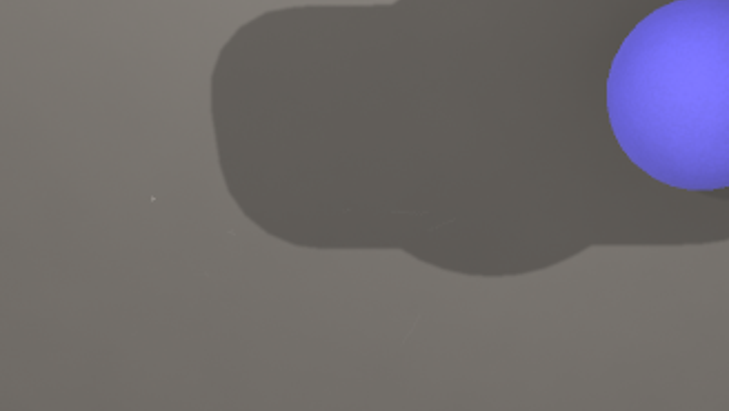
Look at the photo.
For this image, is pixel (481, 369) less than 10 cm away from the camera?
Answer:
no
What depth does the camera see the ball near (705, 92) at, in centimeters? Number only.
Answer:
20.1
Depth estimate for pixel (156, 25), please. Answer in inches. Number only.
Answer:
10.0
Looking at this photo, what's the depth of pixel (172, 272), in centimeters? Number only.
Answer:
28.2
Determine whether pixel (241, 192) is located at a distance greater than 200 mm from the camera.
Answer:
yes
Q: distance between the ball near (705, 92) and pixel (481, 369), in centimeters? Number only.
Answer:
11.4
